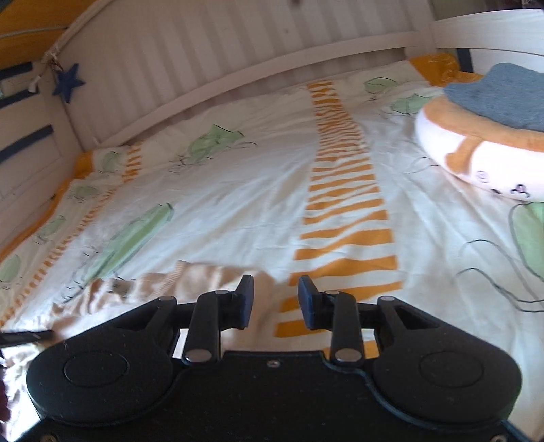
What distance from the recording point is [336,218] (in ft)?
0.92

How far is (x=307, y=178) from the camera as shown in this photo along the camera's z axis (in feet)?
1.31

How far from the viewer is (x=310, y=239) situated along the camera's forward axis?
0.27 meters

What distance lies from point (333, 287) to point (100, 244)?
0.58 m

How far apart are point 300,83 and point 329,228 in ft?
2.95

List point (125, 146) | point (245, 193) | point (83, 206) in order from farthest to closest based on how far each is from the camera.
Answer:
point (125, 146) > point (83, 206) > point (245, 193)

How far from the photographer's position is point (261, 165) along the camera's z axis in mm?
509

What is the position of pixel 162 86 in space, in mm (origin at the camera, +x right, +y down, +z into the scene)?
(-538, -650, 996)

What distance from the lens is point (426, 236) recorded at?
0.657 ft

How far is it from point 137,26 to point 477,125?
137.8 centimetres

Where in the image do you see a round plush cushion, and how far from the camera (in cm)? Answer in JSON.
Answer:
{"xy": [476, 143], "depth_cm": 19.5}

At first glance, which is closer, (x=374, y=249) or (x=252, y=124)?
(x=374, y=249)

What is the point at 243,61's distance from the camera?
3.041ft

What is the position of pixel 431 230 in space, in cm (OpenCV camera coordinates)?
(14.4, 0.8, 20.2)

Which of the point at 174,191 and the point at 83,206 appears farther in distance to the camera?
the point at 83,206

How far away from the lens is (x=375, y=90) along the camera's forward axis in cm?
73.7

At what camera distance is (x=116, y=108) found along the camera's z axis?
105.5cm

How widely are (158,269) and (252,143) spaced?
475mm

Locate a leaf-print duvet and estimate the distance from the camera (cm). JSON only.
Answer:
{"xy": [238, 204], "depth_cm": 38.8}
